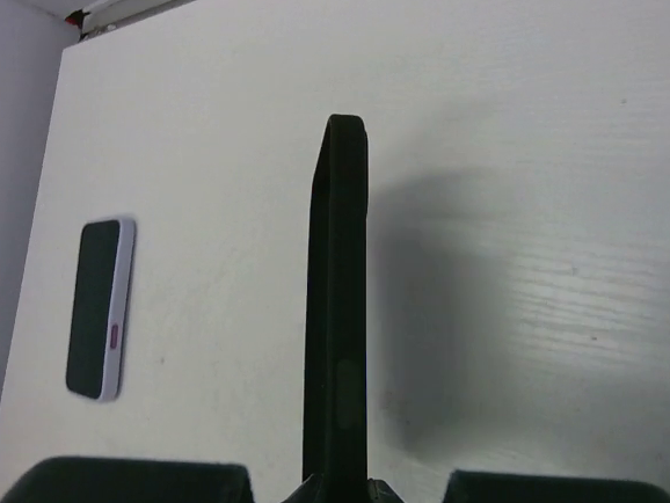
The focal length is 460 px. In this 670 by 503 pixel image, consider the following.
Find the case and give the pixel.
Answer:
(337, 316)

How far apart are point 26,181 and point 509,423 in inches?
19.05

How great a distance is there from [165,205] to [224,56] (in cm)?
10.6

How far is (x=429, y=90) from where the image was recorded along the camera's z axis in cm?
19.6

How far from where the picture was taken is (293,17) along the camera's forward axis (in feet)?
0.765

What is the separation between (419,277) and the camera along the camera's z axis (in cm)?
20.7

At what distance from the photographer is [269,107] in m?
0.249

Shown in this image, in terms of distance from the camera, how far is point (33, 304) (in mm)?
447

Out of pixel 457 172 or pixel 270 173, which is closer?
pixel 457 172

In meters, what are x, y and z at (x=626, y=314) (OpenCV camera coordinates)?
(0.106, 0.023, 0.162)

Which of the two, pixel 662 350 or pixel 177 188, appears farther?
pixel 177 188

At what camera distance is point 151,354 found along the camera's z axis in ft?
1.104

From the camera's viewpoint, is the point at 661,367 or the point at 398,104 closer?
the point at 661,367

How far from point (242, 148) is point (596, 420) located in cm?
21.7

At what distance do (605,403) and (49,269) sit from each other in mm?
443

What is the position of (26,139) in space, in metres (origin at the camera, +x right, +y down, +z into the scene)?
(-0.298, -0.108, 0.445)

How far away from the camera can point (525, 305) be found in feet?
0.598

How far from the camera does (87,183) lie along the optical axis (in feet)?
1.196
